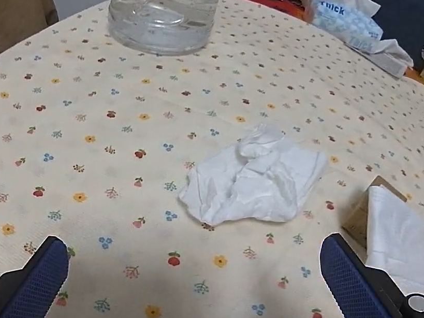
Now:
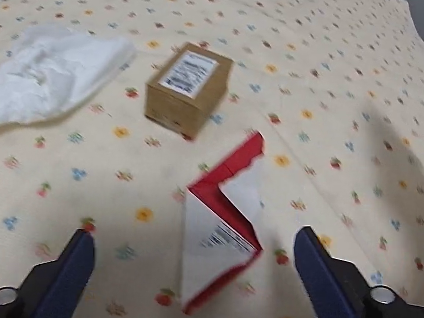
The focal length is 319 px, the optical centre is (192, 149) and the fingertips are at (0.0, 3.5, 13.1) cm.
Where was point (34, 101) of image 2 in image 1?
[280, 204]
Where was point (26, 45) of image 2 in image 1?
[255, 141]
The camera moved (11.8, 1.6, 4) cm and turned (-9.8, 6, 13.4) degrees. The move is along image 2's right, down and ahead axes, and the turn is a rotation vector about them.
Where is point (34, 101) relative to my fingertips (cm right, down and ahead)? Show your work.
Same point in image 1: (280, 204)
Lens distortion: too large to triangulate
Estimated depth ≈ 15.2 cm
Right of the camera ≈ -8.3 cm
Down from the camera ≈ -2.5 cm
From the fingertips = (right, down, depth) − fingertips = (-8.3, -2.5, 15.2) − (0.0, 3.5, 13.1) = (-8.3, -6.0, 2.1) cm
Between the fingers? no
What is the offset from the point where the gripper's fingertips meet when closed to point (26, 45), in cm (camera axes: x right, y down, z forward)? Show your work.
Same point in image 1: (255, 141)
Lens distortion: too large to triangulate
Estimated depth ≈ 17.8 cm
Right of the camera ≈ -10.7 cm
Down from the camera ≈ -6.7 cm
From the fingertips = (right, down, depth) − fingertips = (-10.7, -6.7, 17.8) − (0.0, 3.5, 13.1) = (-10.7, -10.2, 4.7) cm
Between the fingers? no
